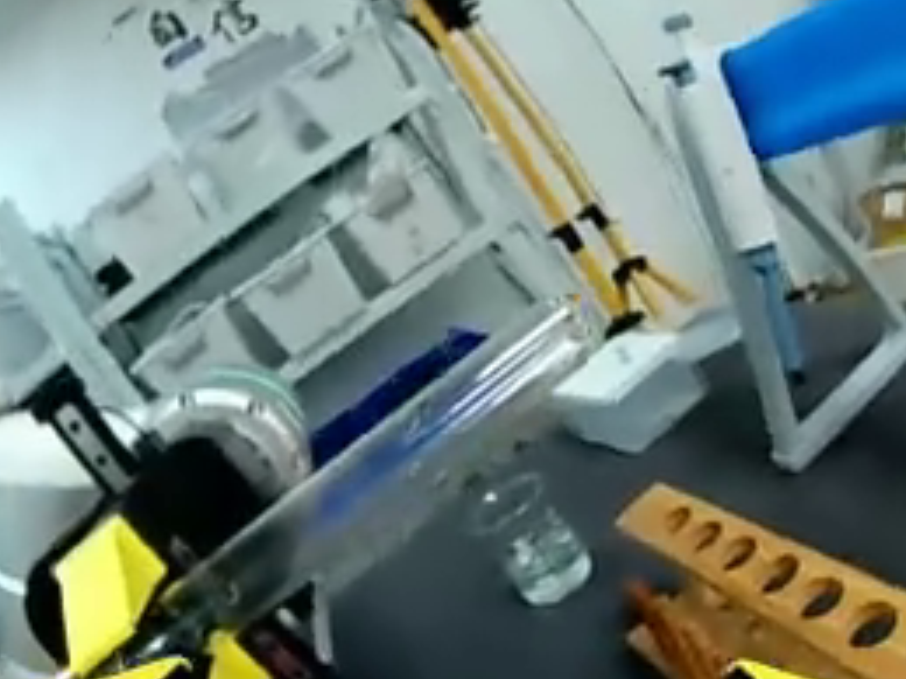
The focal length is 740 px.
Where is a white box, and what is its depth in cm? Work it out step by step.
Location: (302, 295)
Endpoints: (263, 325), (345, 270)
Apparent span = sqrt((345 - 263)^2 + (325 - 270)^2) = 99 px
Actual span: about 24.6 cm
Depth = focal length * actual span / apparent span = 740 * 24.6 / 99 = 183.9 cm
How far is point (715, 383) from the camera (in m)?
0.694
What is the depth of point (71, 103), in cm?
214.2
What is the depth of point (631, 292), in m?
2.181
